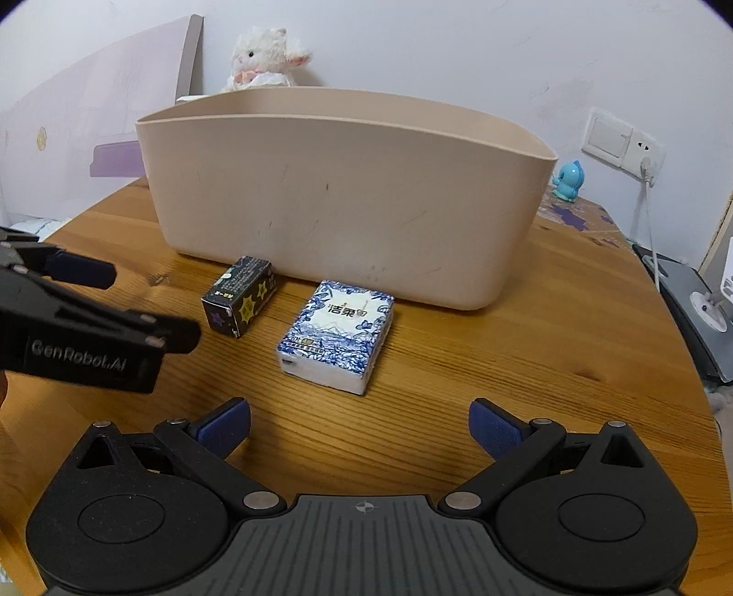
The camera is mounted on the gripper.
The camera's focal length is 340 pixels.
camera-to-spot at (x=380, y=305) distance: 199 millimetres
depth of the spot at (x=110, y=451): 65 millimetres
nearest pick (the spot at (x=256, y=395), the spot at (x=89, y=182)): the spot at (x=256, y=395)
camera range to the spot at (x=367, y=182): 165 millimetres
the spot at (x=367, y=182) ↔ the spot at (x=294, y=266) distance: 81 millimetres
